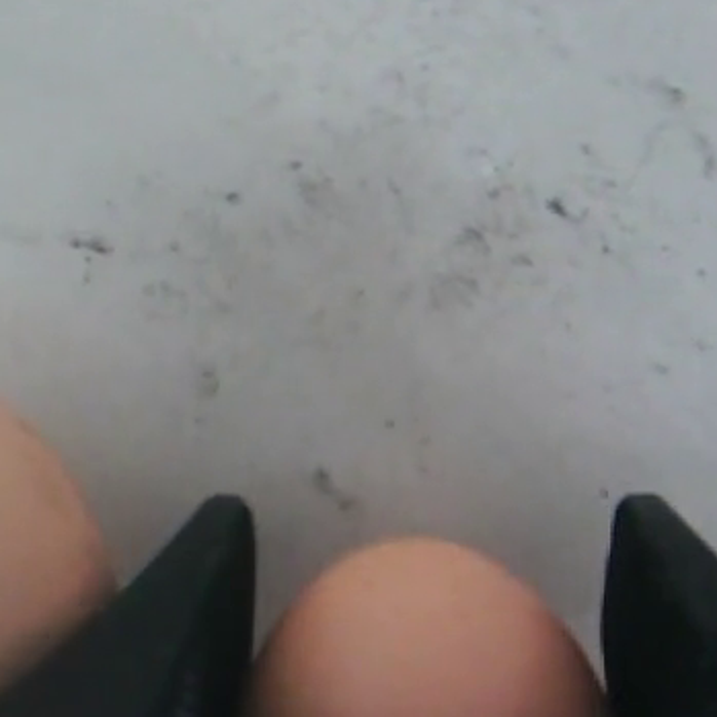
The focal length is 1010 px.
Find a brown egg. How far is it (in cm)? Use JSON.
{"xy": [424, 703], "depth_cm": 9.2}
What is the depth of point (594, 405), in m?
0.127
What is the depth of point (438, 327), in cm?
12.4
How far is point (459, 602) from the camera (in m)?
0.099
